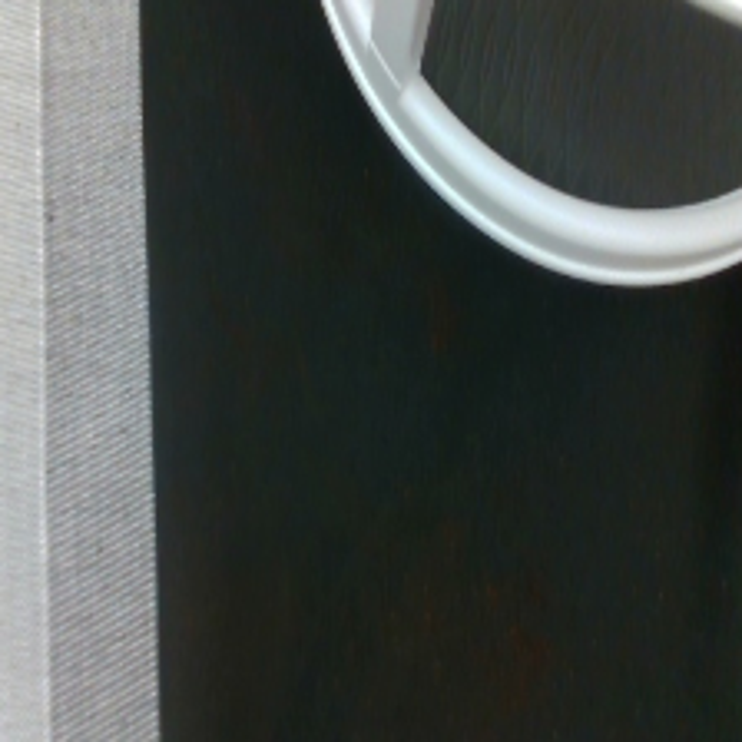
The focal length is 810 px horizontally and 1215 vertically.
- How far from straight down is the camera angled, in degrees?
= 12
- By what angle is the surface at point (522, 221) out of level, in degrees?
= 53
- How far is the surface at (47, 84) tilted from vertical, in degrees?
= 89
